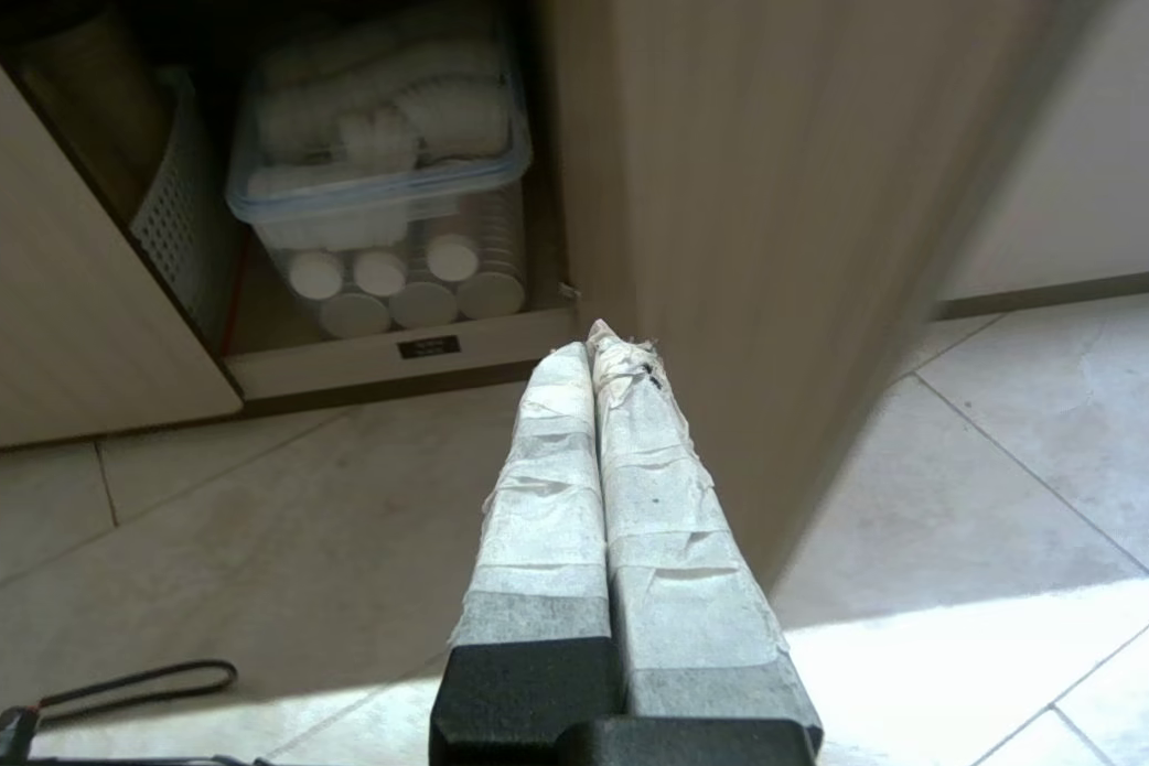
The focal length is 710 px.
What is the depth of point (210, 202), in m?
0.882
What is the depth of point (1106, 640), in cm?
67.7
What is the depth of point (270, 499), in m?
0.842
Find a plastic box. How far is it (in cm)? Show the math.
Pixel: (380, 150)
Endpoints: (227, 198), (529, 149)
Size in the image = √((529 - 227)² + (198 - 149)²) = 306 px
True size ≈ 29.7 cm
Distance = focal length × true size / size in the image = 710 × 29.7 / 306 = 68.9 cm
